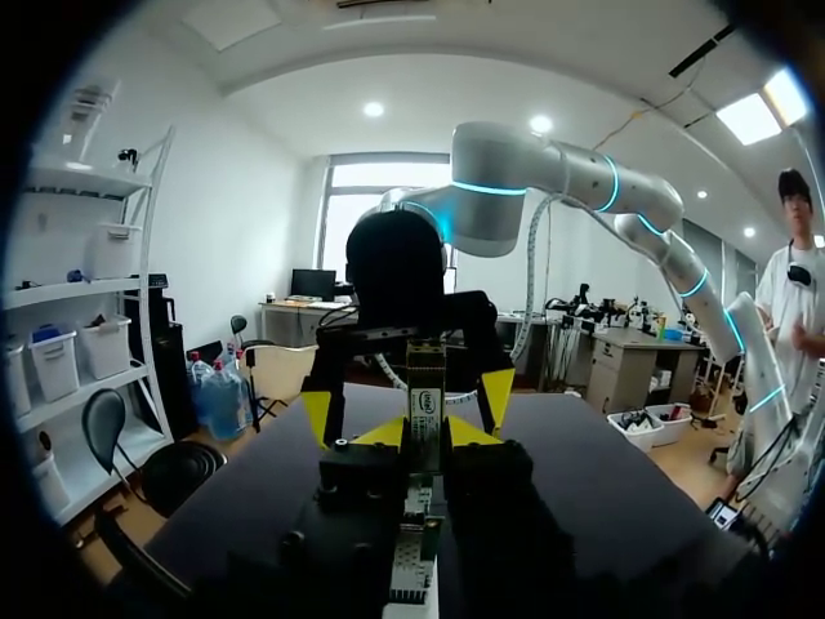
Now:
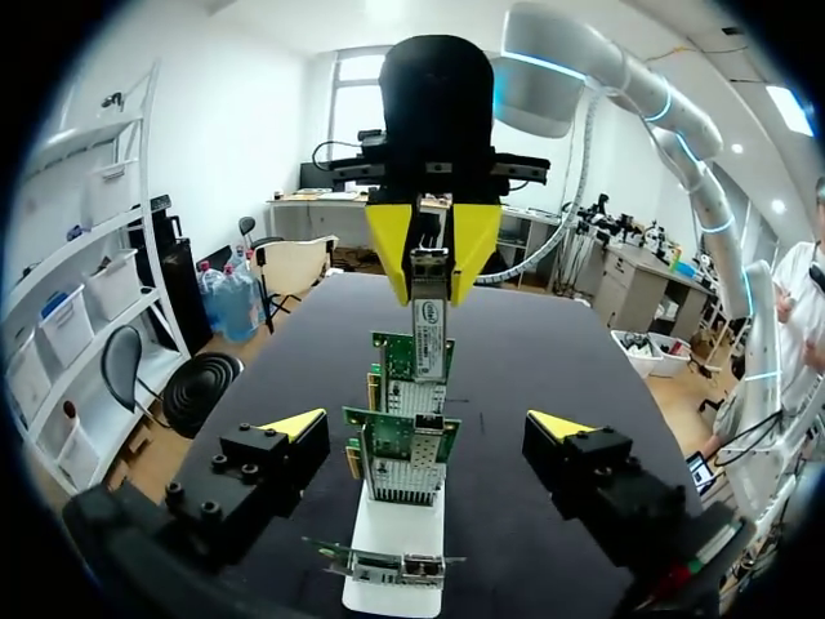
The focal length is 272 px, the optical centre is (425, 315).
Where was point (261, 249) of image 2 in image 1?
[251, 350]
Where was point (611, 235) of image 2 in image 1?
[596, 322]
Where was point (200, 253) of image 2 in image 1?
[191, 343]
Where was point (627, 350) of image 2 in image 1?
[625, 429]
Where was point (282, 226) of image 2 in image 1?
[273, 330]
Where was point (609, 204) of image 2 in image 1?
[590, 292]
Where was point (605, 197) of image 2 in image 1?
[585, 287]
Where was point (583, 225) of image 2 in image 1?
[567, 319]
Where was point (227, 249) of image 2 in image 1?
[218, 344]
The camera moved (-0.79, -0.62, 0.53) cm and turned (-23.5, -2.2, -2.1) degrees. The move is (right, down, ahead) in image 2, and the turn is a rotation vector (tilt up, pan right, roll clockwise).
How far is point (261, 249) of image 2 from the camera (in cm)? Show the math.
Match in image 1: (251, 350)
Lens distortion: too large to triangulate
Estimated depth ~ 112.6 cm
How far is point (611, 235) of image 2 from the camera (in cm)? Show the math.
Match in image 1: (596, 322)
Lens distortion: too large to triangulate
Estimated depth ~ 167.0 cm
